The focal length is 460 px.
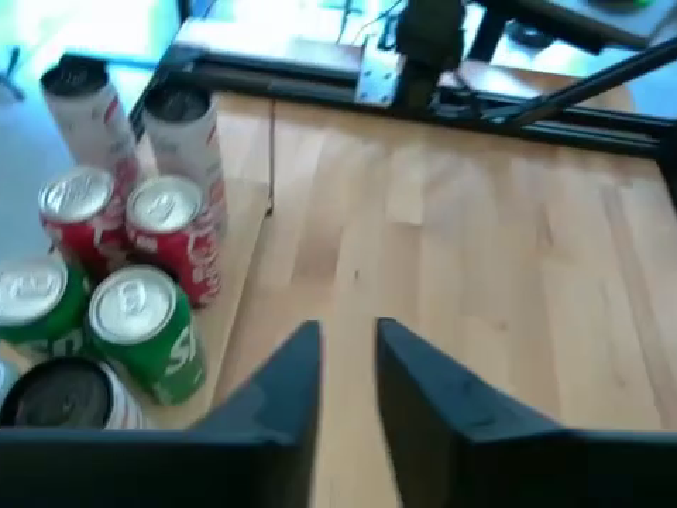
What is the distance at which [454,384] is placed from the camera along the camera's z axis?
0.073 metres

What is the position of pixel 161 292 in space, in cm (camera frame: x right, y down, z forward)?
(-11.8, 2.6, 29.4)

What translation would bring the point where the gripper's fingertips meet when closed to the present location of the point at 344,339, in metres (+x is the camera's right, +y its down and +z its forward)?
(0.005, 0.067, 0.360)

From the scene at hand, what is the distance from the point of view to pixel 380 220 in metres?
0.567

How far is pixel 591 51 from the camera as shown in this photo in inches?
31.74

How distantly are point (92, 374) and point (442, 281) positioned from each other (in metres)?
0.387

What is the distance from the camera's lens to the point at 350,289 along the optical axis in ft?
1.659

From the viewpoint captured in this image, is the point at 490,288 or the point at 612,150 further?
the point at 612,150

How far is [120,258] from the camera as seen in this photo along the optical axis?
0.357 metres

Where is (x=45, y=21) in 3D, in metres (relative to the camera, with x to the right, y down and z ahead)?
(-1.510, -1.199, 2.221)

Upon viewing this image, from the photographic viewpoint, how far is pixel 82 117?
1.171 ft

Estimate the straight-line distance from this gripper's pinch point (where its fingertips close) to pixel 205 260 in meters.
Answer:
0.277

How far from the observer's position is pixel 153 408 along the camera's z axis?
0.365 metres

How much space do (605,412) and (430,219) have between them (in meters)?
0.270

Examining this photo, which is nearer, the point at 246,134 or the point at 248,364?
the point at 248,364

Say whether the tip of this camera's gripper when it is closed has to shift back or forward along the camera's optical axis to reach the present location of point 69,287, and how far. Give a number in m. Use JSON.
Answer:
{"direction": "forward", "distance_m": 0.180}

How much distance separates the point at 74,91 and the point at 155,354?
228 millimetres

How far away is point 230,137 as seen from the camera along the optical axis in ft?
2.051

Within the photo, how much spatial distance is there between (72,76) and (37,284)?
0.595 feet

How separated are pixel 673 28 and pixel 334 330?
0.781 m

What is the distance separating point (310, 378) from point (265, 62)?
718mm

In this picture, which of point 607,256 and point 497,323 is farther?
point 607,256

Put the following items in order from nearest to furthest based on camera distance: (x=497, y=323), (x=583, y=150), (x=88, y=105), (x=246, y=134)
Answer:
1. (x=88, y=105)
2. (x=497, y=323)
3. (x=246, y=134)
4. (x=583, y=150)

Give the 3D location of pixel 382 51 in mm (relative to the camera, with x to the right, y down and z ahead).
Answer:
(69, -326, 745)

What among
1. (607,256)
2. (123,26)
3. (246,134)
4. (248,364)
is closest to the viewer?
(248,364)

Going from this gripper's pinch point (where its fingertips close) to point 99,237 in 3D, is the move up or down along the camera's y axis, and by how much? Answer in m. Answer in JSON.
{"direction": "up", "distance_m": 0.033}

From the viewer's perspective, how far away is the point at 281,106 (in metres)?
0.675
